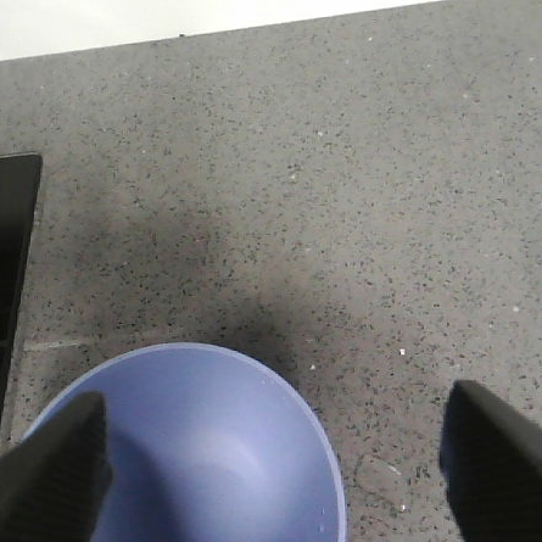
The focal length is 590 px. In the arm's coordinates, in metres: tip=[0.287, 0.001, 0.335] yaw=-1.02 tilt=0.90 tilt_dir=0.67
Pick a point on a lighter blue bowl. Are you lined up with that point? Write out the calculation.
Lighter blue bowl: pixel (228, 486)
Spot straight below the gripper: (335, 525)
Gap right in the image ≈ -0.058 m
Gap up in the image ≈ 0.028 m
Image right, in the arm's axes = (cos(yaw), sin(yaw)) = (cos(-1.02), sin(-1.02)) = (0.523, -0.852)
Image up, in the arm's axes = (-sin(yaw), cos(yaw)) = (0.852, 0.523)
Move = gap right × image right + gap up × image up = -0.058 × (0.523, -0.852) + 0.028 × (0.852, 0.523) = (-0.006, 0.064) m
Goal = tip + move = (0.287, 0.001) + (-0.006, 0.064) = (0.281, 0.065) m
Length of the move = √((-0.006)² + 0.064²) = 0.064 m
Lined up (within 0.02 m)? 0.064 ≥ 0.02, so no
